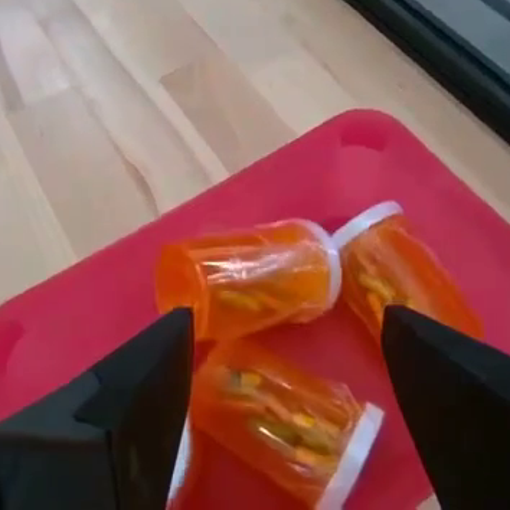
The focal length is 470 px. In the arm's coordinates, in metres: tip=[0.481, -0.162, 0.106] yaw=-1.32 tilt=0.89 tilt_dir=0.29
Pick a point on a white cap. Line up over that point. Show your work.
White cap: at (383, 209)
Going straight down, the gripper lands at: (294, 399)
Offset right in the image ≈ 0.042 m
Offset up in the image ≈ 0.080 m
Image right, in the arm's axes = (cos(yaw), sin(yaw)) = (cos(-1.32), sin(-1.32)) = (0.248, -0.969)
Image up, in the arm's axes = (-sin(yaw), cos(yaw)) = (0.969, 0.248)
Move = offset right × image right + offset up × image up = 0.042 × (0.248, -0.969) + 0.080 × (0.969, 0.248) = (0.088, -0.021) m
Target = tip + move = (0.481, -0.162) + (0.088, -0.021) = (0.569, -0.183) m
Distance to move = √(0.088² + (-0.021)²) = 0.090 m
Lined up before the move (within 0.02 m)? 0.090 ≥ 0.02, so no
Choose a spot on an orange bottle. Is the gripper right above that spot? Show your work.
Orange bottle: at (255, 277)
Going straight down, the gripper lands at: (294, 399)
Offset right in the image ≈ -0.014 m
Offset up in the image ≈ 0.043 m
Image right, in the arm's axes = (cos(yaw), sin(yaw)) = (cos(-1.32), sin(-1.32)) = (0.248, -0.969)
Image up, in the arm's axes = (-sin(yaw), cos(yaw)) = (0.969, 0.248)
Move = offset right × image right + offset up × image up = -0.014 × (0.248, -0.969) + 0.043 × (0.969, 0.248) = (0.038, 0.024) m
Target = tip + move = (0.481, -0.162) + (0.038, 0.024) = (0.519, -0.138) m
Distance to move = √(0.038² + 0.024²) = 0.045 m
Lined up (within 0.02 m)? 0.045 ≥ 0.02, so no
